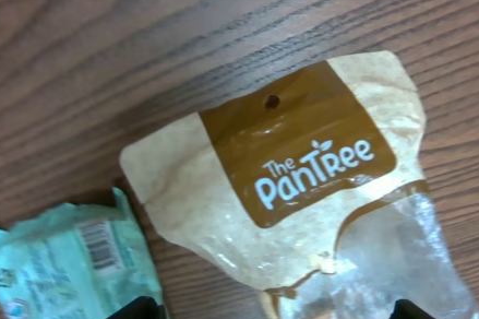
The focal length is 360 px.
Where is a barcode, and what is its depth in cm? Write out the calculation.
Pixel: (95, 232)
Edges: (92, 222), (107, 269)
Size in pixels = √((107 − 92)² + (269 − 222)²) = 49 px
Actual size ≈ 2.5 cm
Distance from the camera = focal length × actual size / size in pixels = 360 × 2.5 / 49 = 18.4 cm
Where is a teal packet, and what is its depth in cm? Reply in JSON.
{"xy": [67, 268], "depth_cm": 17.7}
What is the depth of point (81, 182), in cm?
19.1
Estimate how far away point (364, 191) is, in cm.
15.5
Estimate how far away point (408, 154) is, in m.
0.157
